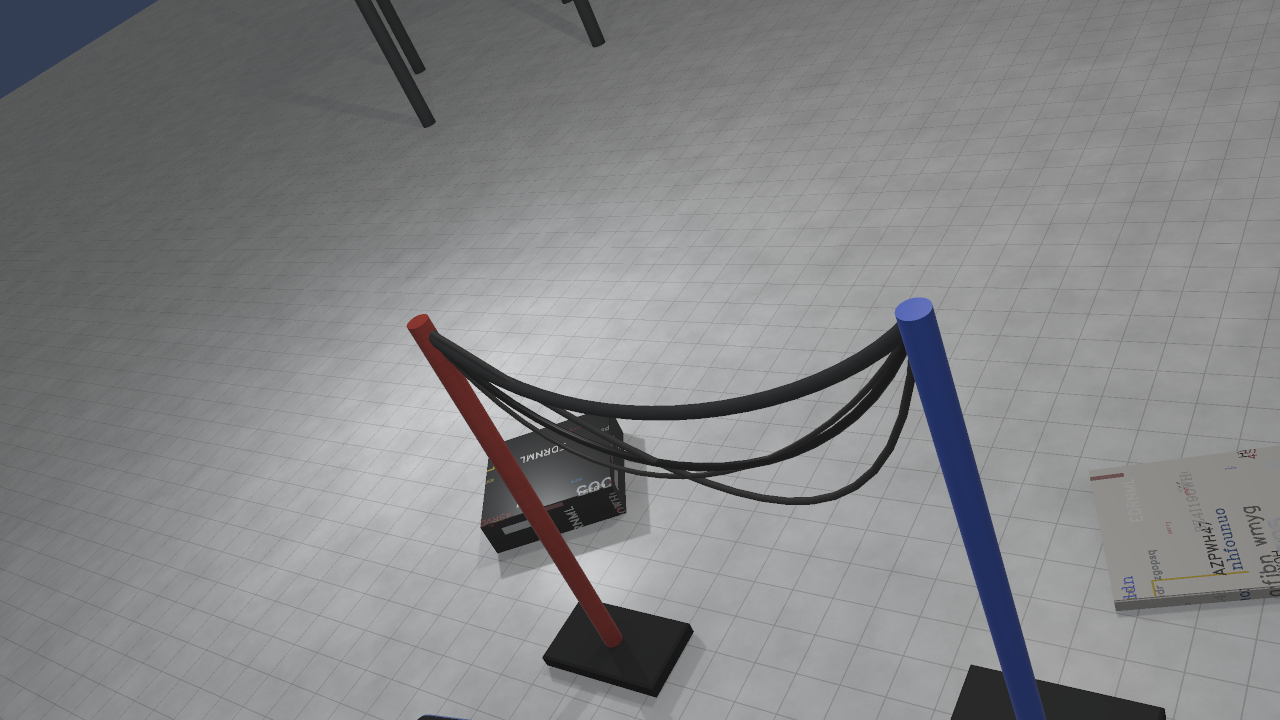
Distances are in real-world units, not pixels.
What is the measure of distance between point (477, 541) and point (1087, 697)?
24.02 inches

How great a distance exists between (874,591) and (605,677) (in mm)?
233

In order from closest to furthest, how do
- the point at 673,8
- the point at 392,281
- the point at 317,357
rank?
the point at 317,357
the point at 392,281
the point at 673,8

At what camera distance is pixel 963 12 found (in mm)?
1663

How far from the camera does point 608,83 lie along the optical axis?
1997 millimetres

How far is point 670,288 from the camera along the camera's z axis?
1358 millimetres

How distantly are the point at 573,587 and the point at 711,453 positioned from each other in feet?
0.861

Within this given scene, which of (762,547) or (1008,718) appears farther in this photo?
(762,547)

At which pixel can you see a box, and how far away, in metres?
(556, 485), 1.072 metres

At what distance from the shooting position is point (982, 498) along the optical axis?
0.567m

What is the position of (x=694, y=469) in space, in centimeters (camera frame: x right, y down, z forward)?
(3.4, 6.9, 68.0)

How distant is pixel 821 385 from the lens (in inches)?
22.21

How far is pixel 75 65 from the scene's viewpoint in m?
4.442

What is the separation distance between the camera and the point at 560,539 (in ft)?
2.781

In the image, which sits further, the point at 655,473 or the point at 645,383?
the point at 645,383

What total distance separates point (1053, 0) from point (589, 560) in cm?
111.4

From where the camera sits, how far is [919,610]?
0.848 m

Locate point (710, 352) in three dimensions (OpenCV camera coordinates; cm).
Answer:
(8.0, -0.8, 122.0)
